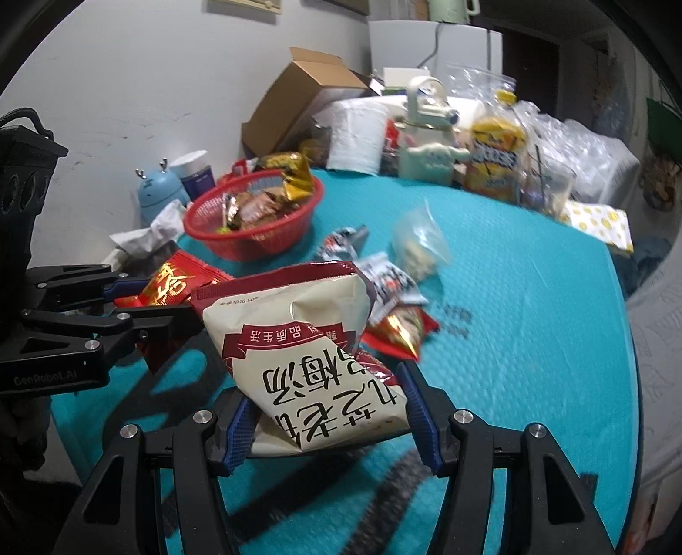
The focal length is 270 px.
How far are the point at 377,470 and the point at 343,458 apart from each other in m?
0.024

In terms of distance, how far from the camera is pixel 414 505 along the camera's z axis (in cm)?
11.8

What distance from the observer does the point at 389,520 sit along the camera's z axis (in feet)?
0.368

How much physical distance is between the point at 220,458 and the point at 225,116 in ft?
2.026

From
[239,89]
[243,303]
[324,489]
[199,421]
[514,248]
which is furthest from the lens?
[239,89]

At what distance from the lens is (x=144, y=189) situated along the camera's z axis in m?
0.323

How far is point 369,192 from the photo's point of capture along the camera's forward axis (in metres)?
0.384

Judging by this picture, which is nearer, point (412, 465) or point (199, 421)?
point (199, 421)

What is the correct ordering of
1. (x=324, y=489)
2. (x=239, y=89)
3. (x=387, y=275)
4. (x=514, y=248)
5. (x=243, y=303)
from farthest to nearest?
(x=239, y=89), (x=514, y=248), (x=387, y=275), (x=324, y=489), (x=243, y=303)

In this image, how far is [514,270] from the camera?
0.849ft

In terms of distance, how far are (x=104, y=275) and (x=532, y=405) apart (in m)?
0.324

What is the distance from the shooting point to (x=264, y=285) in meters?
0.112

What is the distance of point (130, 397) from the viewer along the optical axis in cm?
17.4

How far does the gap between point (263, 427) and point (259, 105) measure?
1.875 ft

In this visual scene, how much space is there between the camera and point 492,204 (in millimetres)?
336

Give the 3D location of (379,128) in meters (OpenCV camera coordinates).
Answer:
(0.065, -0.246, 0.390)

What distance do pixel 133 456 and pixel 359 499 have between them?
0.457 feet

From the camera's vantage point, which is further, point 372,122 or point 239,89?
point 239,89

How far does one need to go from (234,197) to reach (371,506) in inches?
15.12

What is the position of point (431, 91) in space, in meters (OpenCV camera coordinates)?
(0.142, -0.292, 0.328)

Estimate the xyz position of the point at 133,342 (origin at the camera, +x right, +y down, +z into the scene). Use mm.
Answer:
(-97, 29, 96)

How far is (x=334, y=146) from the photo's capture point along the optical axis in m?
0.421

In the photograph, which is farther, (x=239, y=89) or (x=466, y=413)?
(x=239, y=89)
